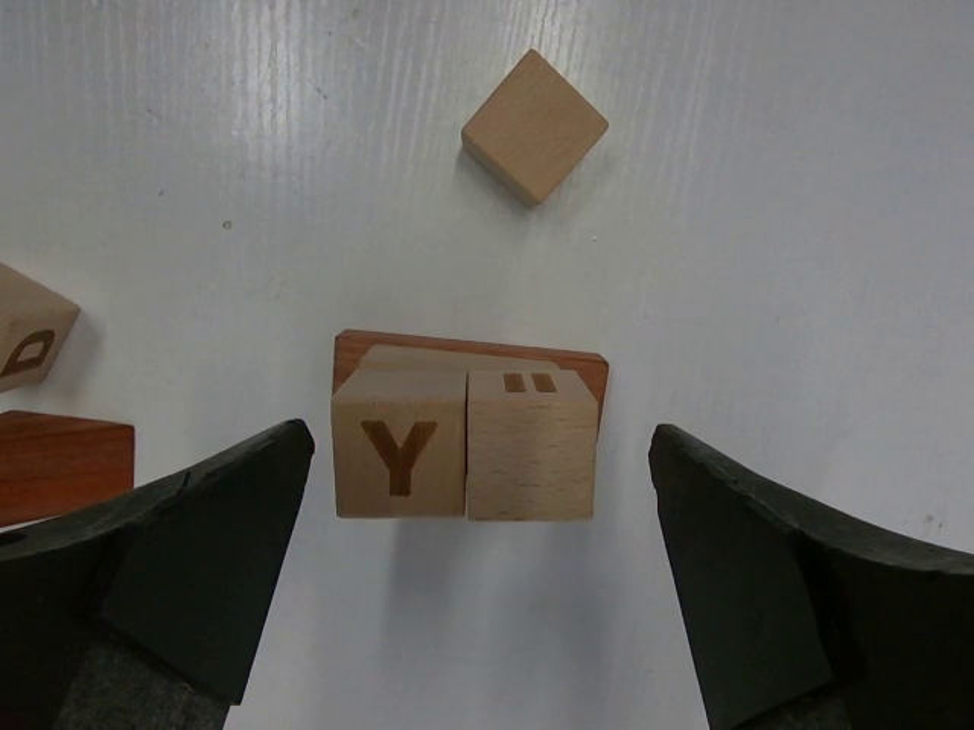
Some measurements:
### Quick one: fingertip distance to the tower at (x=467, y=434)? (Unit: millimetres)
approximately 14 mm

